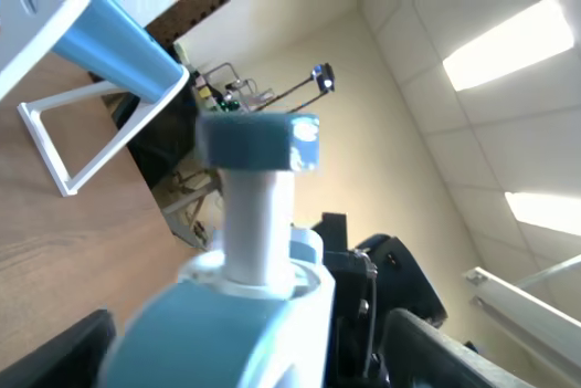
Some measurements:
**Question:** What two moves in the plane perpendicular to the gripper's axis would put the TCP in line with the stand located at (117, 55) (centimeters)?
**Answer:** It's 16.4 cm left and 3.9 cm up in the gripper's frame.

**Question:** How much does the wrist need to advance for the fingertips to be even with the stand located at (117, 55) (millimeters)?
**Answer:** 356 mm more.

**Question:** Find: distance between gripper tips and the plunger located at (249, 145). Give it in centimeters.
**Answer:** Roughly 5.9 cm.

